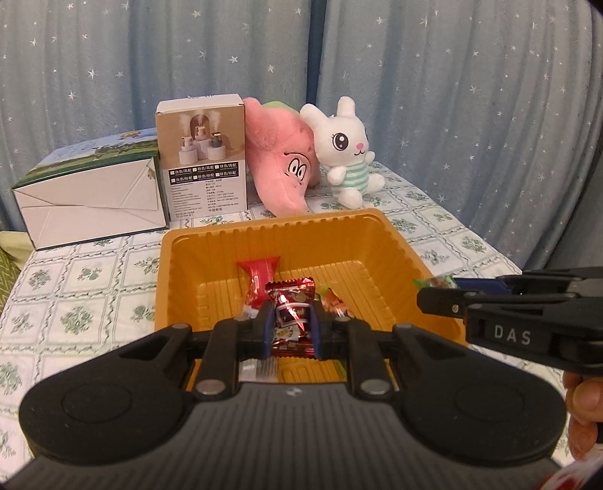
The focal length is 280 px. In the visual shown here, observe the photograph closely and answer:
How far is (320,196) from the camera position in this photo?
517mm

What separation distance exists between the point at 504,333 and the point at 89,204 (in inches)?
18.93

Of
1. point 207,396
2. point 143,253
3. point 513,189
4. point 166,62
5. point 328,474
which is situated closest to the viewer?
point 328,474

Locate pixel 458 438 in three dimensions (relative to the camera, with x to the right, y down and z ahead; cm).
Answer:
(3.3, 4.0, 3.8)

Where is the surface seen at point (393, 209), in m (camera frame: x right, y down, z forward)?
(0.185, -0.054, 0.497)

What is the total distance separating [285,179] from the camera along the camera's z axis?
432 millimetres

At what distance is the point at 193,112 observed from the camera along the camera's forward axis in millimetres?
349

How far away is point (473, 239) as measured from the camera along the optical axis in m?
0.427

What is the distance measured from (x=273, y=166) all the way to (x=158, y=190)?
18.3 cm

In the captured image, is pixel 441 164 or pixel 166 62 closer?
pixel 166 62

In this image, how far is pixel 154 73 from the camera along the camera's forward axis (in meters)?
0.568

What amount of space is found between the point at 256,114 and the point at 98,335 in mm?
372

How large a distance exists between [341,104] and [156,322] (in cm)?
45.4

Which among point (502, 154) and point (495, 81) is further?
point (502, 154)

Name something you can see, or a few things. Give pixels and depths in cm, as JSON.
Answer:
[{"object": "white bunny plush", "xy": [347, 151], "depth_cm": 43.5}, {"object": "starry blue curtain", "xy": [452, 94], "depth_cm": 63.2}, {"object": "orange plastic tray", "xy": [400, 241], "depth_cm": 30.9}, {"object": "dark red foil candy", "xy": [292, 313], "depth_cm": 14.8}, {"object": "brown product box", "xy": [204, 158], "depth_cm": 39.4}, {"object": "pink star plush", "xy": [283, 158], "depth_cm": 44.4}]

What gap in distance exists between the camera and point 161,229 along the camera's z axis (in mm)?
409

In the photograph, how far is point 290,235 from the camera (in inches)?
12.88

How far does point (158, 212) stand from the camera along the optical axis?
1.289ft
